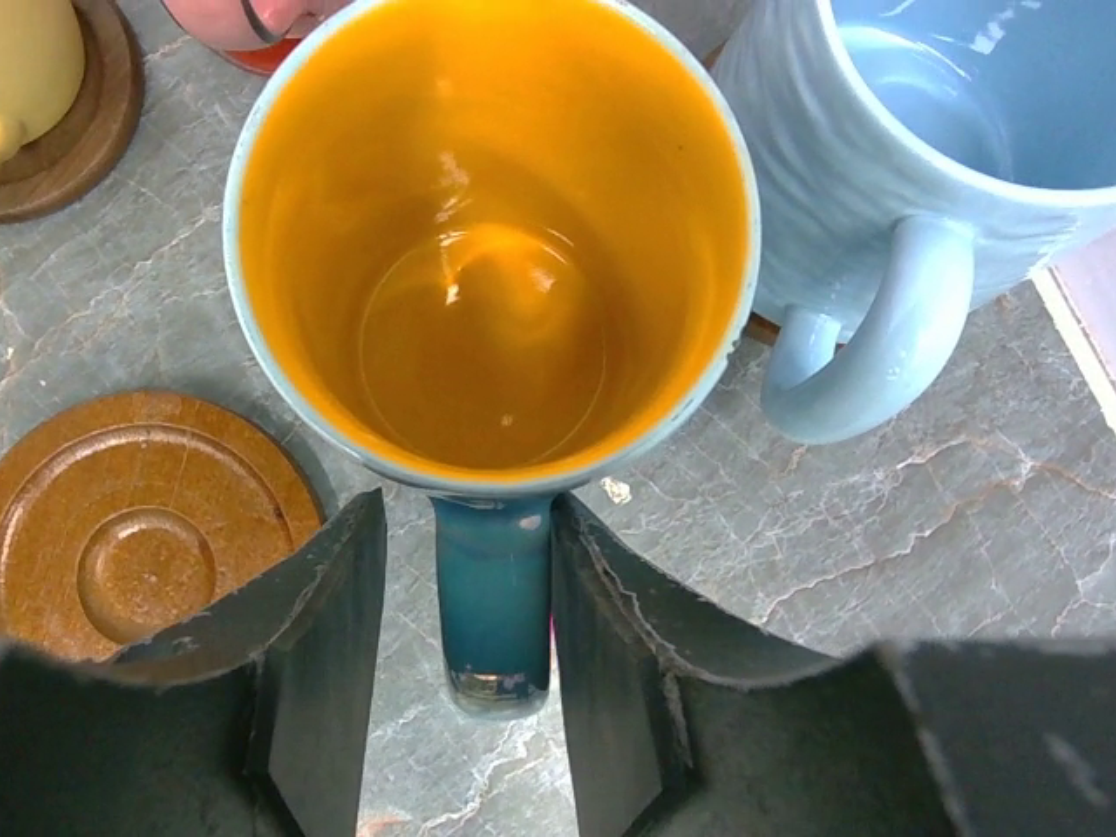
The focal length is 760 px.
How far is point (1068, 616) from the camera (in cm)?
22.5
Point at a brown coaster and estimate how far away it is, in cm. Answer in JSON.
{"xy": [145, 504], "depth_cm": 22.0}
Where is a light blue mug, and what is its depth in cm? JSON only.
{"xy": [972, 129], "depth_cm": 21.8}
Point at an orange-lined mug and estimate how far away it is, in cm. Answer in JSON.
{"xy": [494, 199], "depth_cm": 15.6}
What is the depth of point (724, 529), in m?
0.228
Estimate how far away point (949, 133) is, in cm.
22.2
